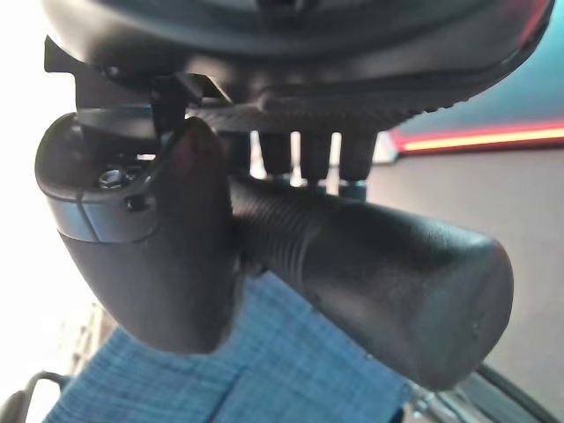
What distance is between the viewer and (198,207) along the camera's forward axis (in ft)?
0.218

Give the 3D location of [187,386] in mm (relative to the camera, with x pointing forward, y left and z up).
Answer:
(152, 53, -95)

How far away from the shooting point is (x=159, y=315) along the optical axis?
74 mm

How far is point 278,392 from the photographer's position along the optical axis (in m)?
0.196

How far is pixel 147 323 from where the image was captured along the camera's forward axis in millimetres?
76

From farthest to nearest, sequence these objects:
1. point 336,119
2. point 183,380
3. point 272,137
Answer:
point 183,380
point 272,137
point 336,119

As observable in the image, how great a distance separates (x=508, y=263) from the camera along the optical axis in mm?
62

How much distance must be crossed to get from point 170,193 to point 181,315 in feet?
0.121

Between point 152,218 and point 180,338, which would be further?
point 180,338

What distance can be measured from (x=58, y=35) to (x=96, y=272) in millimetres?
50

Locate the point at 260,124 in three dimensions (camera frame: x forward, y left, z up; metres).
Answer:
(0.083, 0.006, 0.030)

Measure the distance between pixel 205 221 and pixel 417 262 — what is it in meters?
0.051

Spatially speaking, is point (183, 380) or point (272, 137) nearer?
point (272, 137)

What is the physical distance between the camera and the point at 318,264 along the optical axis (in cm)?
6.8

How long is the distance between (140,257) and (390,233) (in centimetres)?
6.0

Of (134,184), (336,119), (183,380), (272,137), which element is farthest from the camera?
(183,380)

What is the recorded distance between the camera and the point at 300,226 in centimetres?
7.6

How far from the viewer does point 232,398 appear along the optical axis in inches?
6.75

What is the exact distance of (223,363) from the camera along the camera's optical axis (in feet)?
0.547

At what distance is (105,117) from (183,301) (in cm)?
4.8

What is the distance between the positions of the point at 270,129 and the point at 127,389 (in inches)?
6.15

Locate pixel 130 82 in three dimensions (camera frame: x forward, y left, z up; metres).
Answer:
(0.054, 0.030, 0.028)
